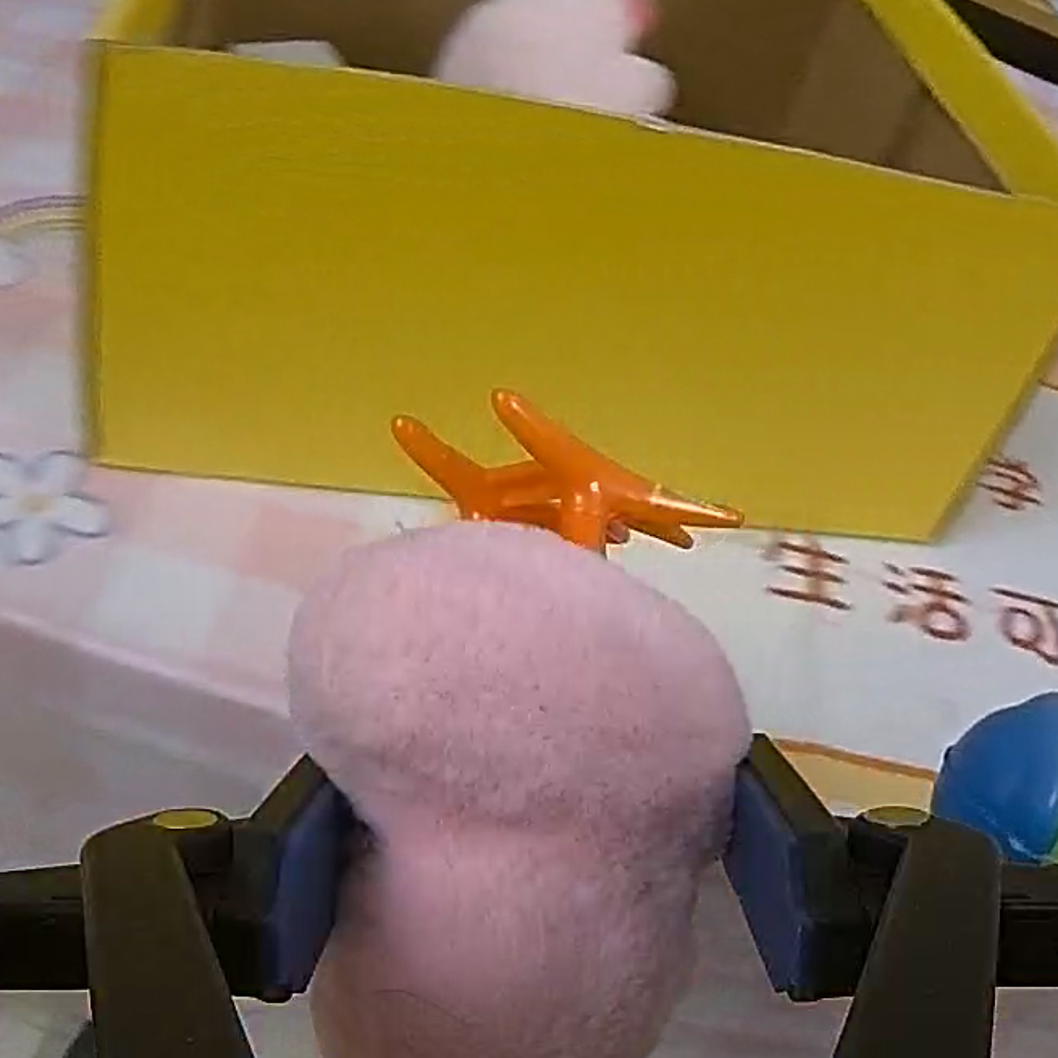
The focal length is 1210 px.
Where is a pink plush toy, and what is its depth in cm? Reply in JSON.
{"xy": [514, 750], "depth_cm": 12.4}
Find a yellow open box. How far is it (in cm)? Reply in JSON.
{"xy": [548, 281], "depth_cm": 26.9}
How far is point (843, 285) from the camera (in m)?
0.279
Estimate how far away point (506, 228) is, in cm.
25.8
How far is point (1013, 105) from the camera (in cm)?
32.1
